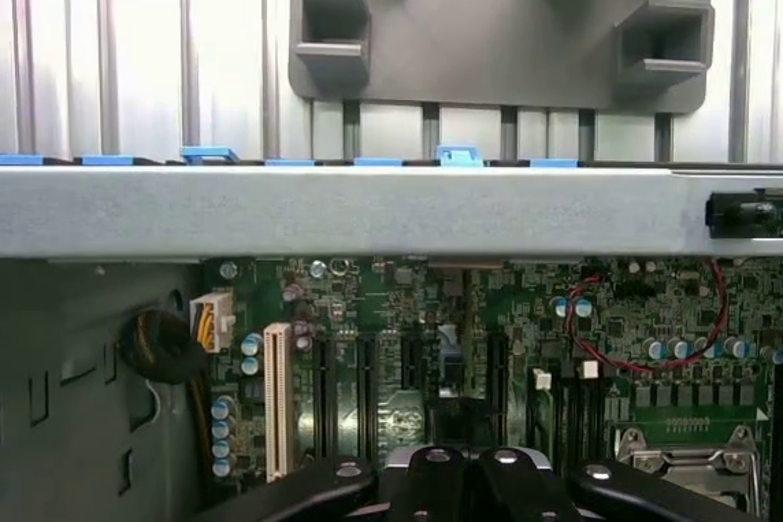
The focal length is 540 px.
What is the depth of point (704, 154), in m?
0.28
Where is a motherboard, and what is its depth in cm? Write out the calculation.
Location: (639, 362)
Edge pixels: (211, 380), (773, 386)
Span in the image = sqrt((773 - 211)**2 + (386 - 380)**2) = 562 px
True span ~ 27.3 cm
Depth = focal length * true span / span in the image = 540 * 27.3 / 562 = 26.2 cm
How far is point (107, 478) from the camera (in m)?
0.18
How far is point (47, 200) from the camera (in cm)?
9.9
